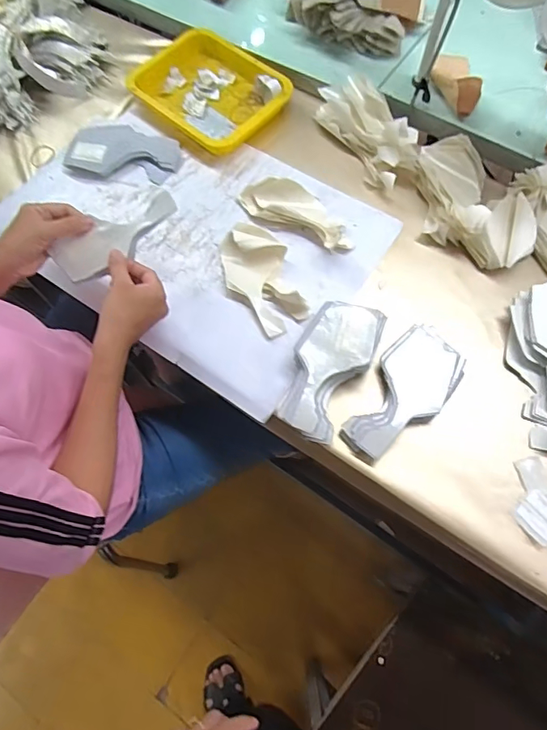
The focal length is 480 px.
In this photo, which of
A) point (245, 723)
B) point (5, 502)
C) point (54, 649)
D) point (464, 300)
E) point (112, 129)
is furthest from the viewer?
point (54, 649)

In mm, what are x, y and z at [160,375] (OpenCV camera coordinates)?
(-309, 30, 1308)

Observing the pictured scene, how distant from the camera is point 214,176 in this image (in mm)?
792

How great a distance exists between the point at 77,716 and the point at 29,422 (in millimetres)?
1071

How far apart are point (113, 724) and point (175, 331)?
104.1cm

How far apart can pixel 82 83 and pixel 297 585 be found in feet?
3.977

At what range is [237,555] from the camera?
1246 millimetres

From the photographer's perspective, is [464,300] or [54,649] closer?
[464,300]

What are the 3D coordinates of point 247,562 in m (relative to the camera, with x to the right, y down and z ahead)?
(-0.068, 0.515, 1.243)

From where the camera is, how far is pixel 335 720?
699mm

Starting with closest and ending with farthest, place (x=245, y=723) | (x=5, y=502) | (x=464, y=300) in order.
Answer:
(x=5, y=502) → (x=245, y=723) → (x=464, y=300)

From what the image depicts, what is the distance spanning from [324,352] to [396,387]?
10.6cm

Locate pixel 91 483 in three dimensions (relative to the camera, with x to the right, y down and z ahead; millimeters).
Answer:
(-212, 138, 555)

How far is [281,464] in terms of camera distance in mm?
1302

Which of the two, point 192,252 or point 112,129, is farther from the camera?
point 112,129

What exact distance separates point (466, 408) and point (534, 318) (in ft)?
0.491

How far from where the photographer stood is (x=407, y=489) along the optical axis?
61.3cm

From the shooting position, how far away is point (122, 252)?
64.5 centimetres

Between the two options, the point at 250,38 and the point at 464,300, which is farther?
the point at 250,38

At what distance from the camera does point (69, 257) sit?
0.663 meters

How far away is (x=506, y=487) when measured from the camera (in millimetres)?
598

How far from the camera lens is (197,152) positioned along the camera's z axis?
32.08 inches

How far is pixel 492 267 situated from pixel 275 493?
833mm
